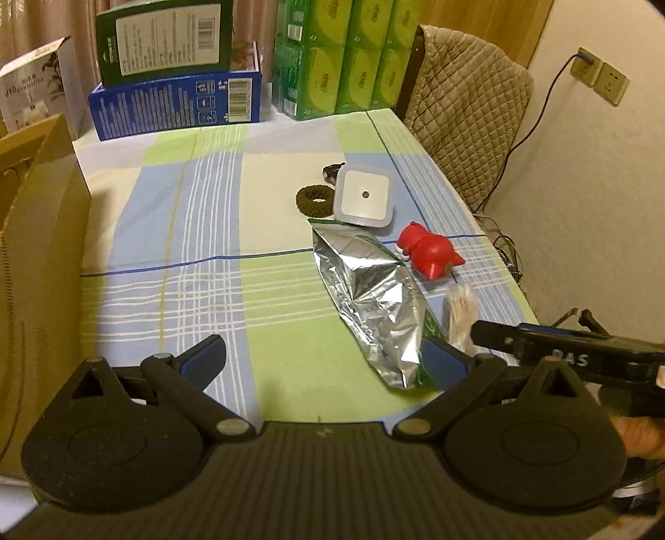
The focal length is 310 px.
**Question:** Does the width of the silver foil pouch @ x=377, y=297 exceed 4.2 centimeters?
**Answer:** Yep

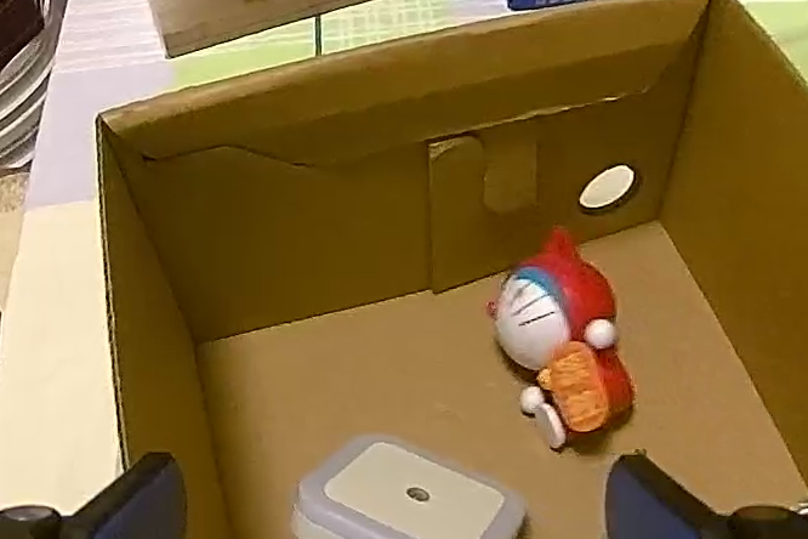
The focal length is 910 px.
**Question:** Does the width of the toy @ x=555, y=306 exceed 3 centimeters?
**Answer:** Yep

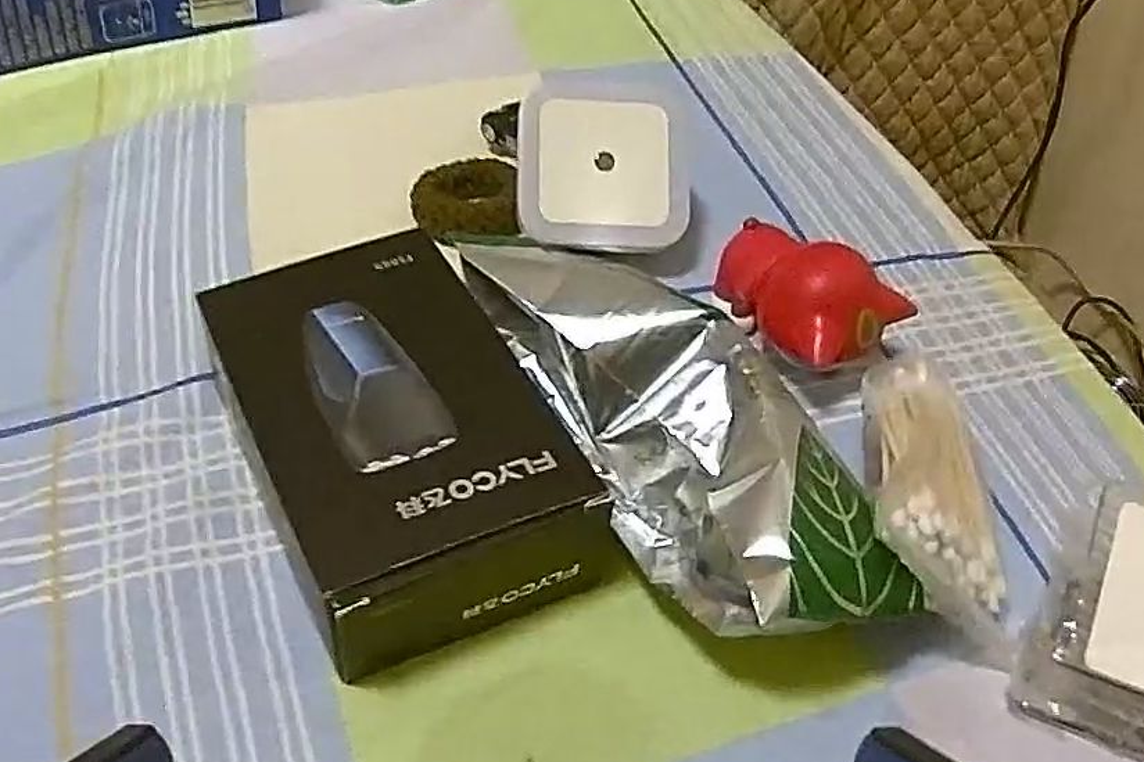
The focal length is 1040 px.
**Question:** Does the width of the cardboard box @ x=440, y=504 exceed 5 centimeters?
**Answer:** Yep

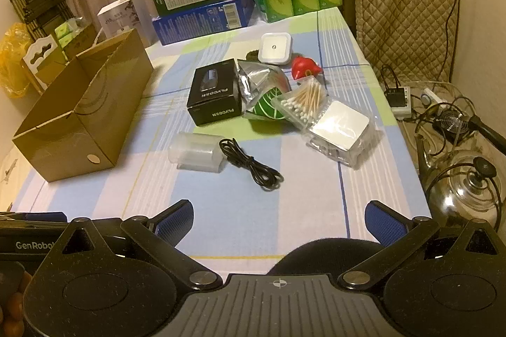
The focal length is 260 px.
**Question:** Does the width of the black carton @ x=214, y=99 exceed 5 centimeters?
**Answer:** Yep

